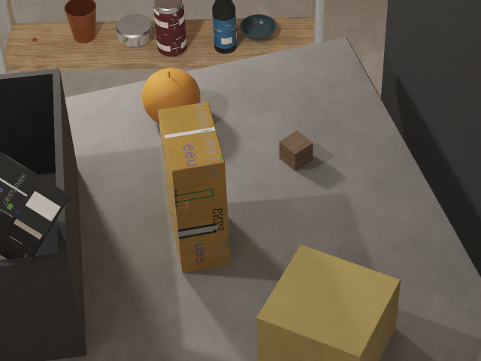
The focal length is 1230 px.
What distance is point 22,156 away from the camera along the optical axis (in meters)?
1.55

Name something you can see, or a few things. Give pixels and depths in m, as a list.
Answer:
- box (328, 311): 1.309 m

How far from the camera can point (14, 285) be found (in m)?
1.28

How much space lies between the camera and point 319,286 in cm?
133.3

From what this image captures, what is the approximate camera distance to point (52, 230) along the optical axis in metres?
1.51

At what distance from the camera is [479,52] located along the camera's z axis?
57.85 inches

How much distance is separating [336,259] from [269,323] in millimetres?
114

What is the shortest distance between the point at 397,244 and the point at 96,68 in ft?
4.64

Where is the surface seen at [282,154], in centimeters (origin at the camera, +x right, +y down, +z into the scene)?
(5.5, -3.3, 158.0)

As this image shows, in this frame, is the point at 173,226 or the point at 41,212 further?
the point at 173,226

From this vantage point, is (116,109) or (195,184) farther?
(116,109)

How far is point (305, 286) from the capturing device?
4.375ft

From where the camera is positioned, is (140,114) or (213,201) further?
(140,114)

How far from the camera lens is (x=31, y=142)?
1.54 meters

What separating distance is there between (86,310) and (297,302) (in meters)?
0.27

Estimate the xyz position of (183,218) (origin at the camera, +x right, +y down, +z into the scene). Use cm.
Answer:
(-6.4, 4.3, 139.6)

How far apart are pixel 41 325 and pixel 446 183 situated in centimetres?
62.9

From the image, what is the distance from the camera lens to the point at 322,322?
1.30 meters
